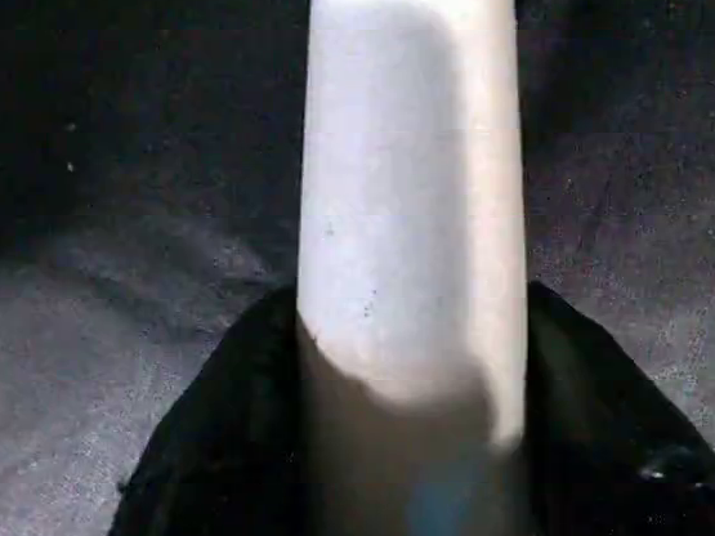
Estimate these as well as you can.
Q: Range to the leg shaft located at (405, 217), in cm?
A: Close to 8.0 cm.
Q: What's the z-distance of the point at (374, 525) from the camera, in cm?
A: Roughly 7.7 cm from the viewpoint.
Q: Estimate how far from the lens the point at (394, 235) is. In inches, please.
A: Looks like 3.1 in.
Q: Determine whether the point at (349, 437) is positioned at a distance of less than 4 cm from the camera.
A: no
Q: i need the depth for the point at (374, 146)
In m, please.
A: It's roughly 0.083 m from the lens.
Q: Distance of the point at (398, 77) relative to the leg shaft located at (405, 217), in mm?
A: About 24 mm, straight-line.
